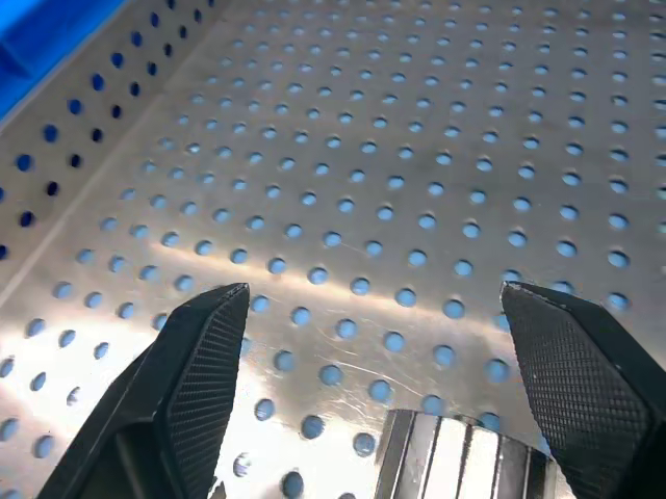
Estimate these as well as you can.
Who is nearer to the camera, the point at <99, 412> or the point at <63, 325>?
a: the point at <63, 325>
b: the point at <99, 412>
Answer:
b
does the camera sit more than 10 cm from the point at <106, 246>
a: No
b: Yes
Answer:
b
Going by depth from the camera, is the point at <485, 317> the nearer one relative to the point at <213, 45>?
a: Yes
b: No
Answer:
a
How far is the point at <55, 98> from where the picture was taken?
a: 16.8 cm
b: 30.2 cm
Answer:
a
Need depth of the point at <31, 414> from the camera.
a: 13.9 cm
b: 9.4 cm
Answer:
a
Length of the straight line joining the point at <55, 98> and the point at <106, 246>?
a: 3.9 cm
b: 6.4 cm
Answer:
b
